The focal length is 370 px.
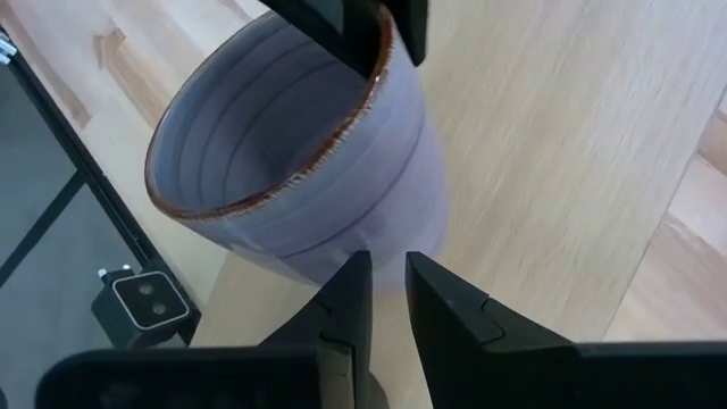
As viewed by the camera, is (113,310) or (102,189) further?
(102,189)

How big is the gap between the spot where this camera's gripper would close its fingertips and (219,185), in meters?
0.073

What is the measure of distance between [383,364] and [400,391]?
0.052ft

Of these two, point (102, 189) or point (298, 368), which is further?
point (102, 189)

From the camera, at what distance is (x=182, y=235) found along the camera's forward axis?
294 millimetres

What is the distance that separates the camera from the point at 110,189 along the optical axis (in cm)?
32.1

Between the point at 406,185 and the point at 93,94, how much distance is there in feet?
1.163

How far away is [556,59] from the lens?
0.180 meters

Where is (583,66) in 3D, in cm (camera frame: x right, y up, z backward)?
(10.6, 6.6, -17.7)

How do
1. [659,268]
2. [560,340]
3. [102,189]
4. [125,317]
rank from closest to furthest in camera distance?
1. [560,340]
2. [659,268]
3. [125,317]
4. [102,189]

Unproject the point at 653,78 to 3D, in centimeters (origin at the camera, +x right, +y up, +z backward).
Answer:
(13.3, 5.7, -16.8)

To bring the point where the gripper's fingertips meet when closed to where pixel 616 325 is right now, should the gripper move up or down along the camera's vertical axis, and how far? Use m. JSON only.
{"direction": "down", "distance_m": 0.050}

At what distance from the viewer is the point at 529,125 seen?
0.598ft

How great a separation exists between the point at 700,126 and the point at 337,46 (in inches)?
6.55

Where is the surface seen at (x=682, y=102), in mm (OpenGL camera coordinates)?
(143, 45, -164)

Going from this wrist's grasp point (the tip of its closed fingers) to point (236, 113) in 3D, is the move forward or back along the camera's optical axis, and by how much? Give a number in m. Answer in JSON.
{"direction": "forward", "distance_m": 0.031}

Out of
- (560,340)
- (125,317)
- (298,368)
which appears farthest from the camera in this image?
(125,317)

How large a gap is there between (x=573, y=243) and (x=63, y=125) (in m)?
0.426

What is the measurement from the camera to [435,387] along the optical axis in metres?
0.083

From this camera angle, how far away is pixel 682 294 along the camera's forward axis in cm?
19.7

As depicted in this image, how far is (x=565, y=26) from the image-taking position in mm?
180

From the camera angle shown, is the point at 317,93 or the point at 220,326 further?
the point at 220,326

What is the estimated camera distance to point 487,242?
0.184m

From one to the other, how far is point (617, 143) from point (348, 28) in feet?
0.468

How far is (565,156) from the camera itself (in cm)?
17.7

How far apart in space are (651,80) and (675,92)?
0.037ft

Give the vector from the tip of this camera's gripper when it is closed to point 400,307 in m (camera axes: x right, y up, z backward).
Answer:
(0.009, -0.036, -0.085)
